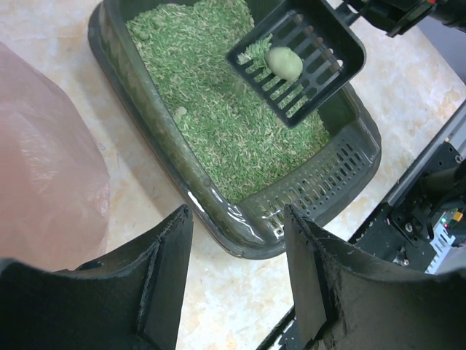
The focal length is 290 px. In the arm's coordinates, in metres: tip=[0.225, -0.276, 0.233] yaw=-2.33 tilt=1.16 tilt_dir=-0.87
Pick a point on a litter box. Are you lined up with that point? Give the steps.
Litter box: pixel (325, 184)
Where the gripper would land if lowered vertically: (197, 237)
Gap right in the picture ≈ 0.141 m
Gap up in the picture ≈ 0.059 m
Picture right, in the arm's axes = (cos(yaw), sin(yaw)) = (cos(-2.33), sin(-2.33)) = (-0.688, -0.725)
Picture up, in the arm's axes = (-sin(yaw), cos(yaw)) = (0.725, -0.688)
Move = gap right × picture right + gap up × picture up = 0.141 × (-0.688, -0.725) + 0.059 × (0.725, -0.688) = (-0.054, -0.143) m
Target = tip + move = (0.225, -0.276) + (-0.054, -0.143) = (0.171, -0.419) m
Distance to move = √((-0.054)² + (-0.143)²) = 0.153 m
Lined up (within 0.02 m)? 0.153 ≥ 0.02, so no
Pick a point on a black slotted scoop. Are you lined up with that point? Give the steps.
Black slotted scoop: pixel (314, 29)
Where the gripper would land if lowered vertically: (197, 237)
Gap right in the picture ≈ 0.094 m
Gap up in the picture ≈ 0.197 m
Picture right, in the arm's axes = (cos(yaw), sin(yaw)) = (cos(-2.33), sin(-2.33)) = (-0.688, -0.725)
Picture up, in the arm's axes = (-sin(yaw), cos(yaw)) = (0.725, -0.688)
Move = gap right × picture right + gap up × picture up = 0.094 × (-0.688, -0.725) + 0.197 × (0.725, -0.688) = (0.078, -0.204) m
Target = tip + move = (0.225, -0.276) + (0.078, -0.204) = (0.303, -0.480) m
Distance to move = √(0.078² + (-0.204)²) = 0.218 m
Lined up (within 0.02 m)? 0.218 ≥ 0.02, so no
